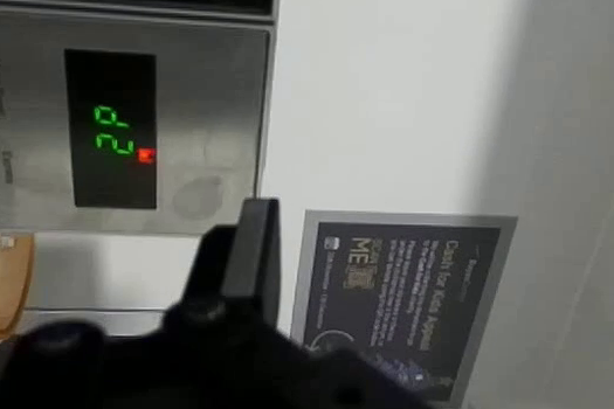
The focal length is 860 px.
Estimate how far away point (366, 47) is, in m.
0.793
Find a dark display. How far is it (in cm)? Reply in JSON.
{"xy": [110, 78], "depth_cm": 23.6}
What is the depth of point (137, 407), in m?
0.110
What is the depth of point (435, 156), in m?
0.875
